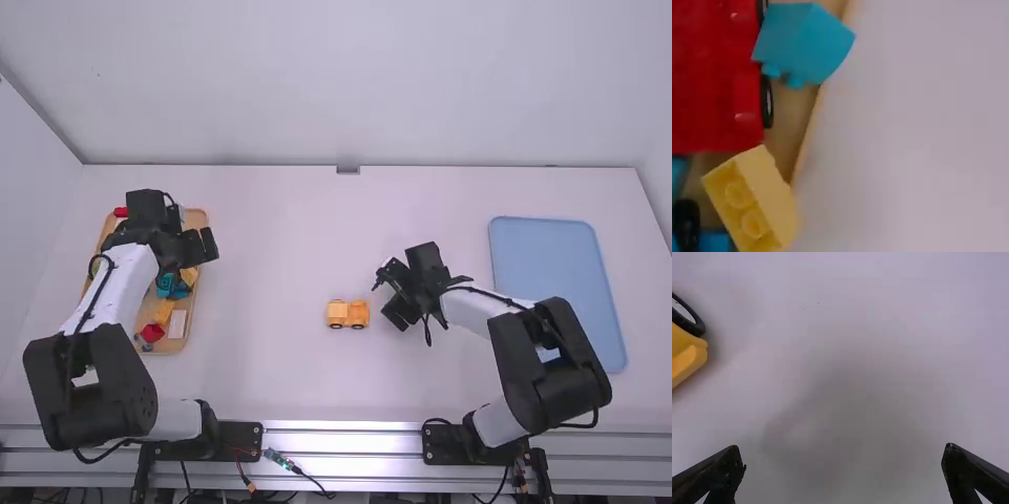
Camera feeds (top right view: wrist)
estimated width of the paler yellow block at (753, 204): 3.8 centimetres
